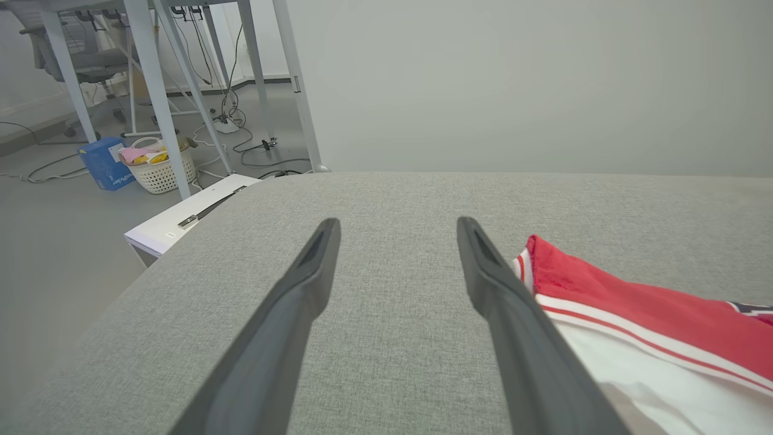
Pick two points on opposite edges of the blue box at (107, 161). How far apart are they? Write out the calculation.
Real span ≈ 22.2 cm
Endpoints: (98, 141), (119, 187)
Span in the image = √((119 - 98)² + (187 - 141)²) = 51 px
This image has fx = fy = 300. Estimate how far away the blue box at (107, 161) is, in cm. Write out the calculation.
Distance = focal length × real span / span in the image = 300 × 22.2 / 51 = 130.6 cm
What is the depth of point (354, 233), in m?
0.315
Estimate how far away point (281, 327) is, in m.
0.064
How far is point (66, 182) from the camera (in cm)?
159.0
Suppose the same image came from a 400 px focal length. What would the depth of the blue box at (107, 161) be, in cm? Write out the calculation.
Distance = focal length × real span / span in the image = 400 × 22.2 / 51 = 174.1 cm
